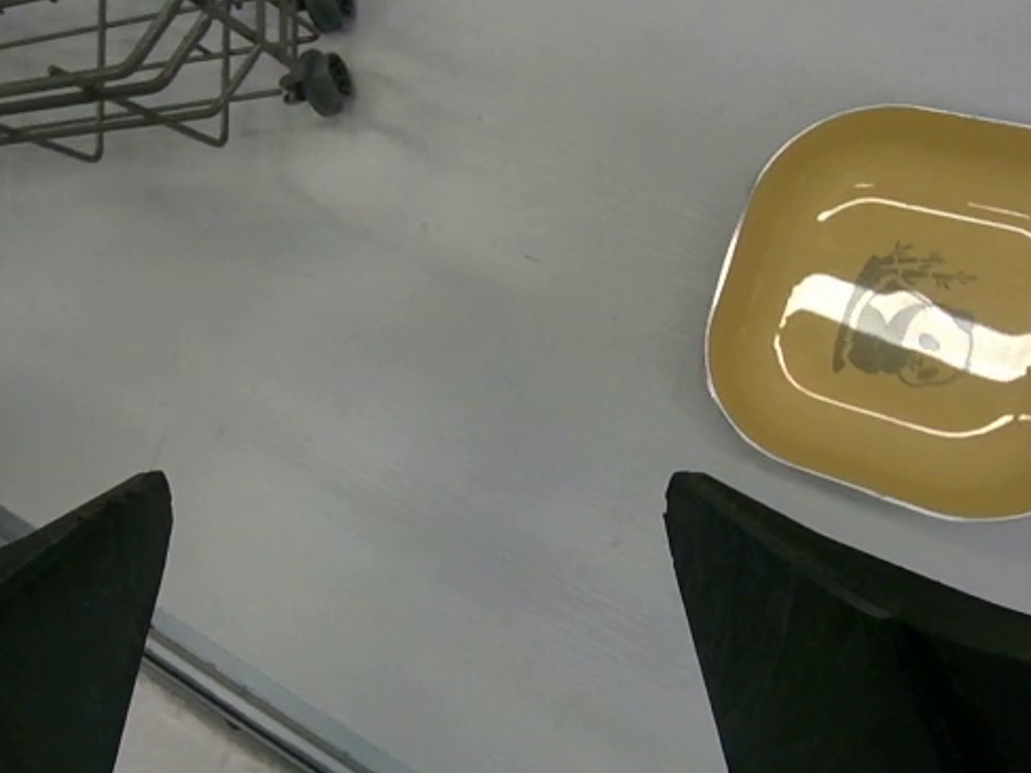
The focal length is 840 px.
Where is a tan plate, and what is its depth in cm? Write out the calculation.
Location: (902, 342)
Edges: (899, 106), (899, 500)
Apparent span = 500 - 106 = 394 px
Actual span ≈ 15.1 cm
Depth = focal length × actual span / apparent span = 840 × 15.1 / 394 = 32.2 cm
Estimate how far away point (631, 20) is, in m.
0.414
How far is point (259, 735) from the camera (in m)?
0.463
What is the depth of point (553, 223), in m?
0.423
